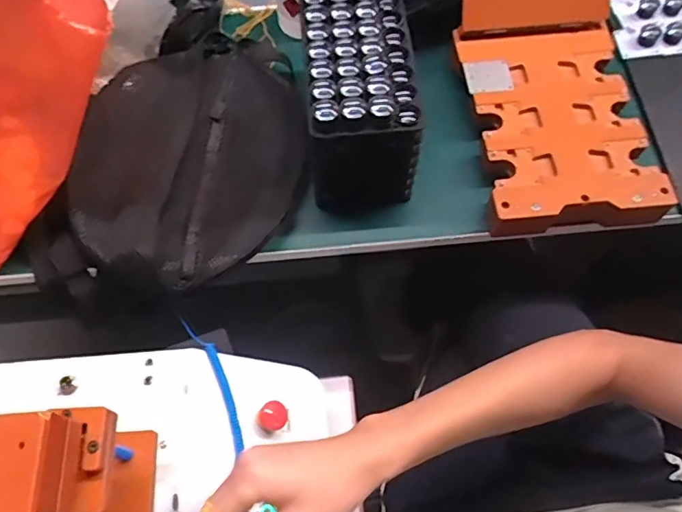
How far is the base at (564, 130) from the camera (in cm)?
55.5
